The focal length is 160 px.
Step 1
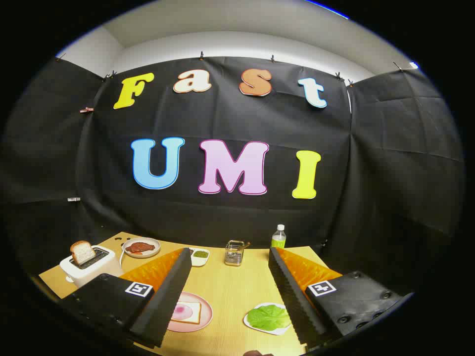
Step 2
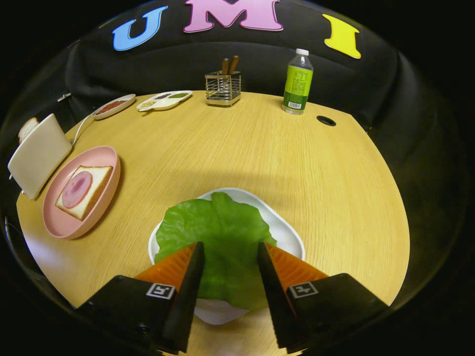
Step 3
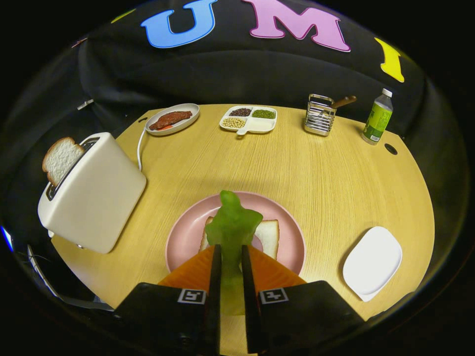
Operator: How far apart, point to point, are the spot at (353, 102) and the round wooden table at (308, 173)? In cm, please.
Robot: 48.9
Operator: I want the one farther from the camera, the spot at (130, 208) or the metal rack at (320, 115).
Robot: metal rack at (320, 115)
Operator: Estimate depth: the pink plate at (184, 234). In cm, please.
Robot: 24.1
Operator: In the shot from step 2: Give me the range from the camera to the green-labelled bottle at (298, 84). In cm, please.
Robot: 30.1
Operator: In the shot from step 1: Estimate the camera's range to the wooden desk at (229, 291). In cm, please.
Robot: 42.8
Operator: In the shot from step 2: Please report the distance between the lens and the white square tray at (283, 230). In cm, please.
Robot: 16.6
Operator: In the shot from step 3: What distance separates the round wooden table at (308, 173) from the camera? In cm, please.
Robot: 31.9
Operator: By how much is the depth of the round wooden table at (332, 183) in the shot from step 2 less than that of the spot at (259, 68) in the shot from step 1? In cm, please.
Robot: 59.4
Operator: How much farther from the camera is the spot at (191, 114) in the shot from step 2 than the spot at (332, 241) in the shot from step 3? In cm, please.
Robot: 15.9
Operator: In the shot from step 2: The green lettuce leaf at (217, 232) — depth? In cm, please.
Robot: 15.0
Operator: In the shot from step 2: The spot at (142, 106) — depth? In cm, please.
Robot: 41.5
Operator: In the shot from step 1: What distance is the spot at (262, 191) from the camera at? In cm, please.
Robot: 85.1
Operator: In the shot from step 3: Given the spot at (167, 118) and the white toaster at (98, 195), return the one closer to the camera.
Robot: white toaster at (98, 195)
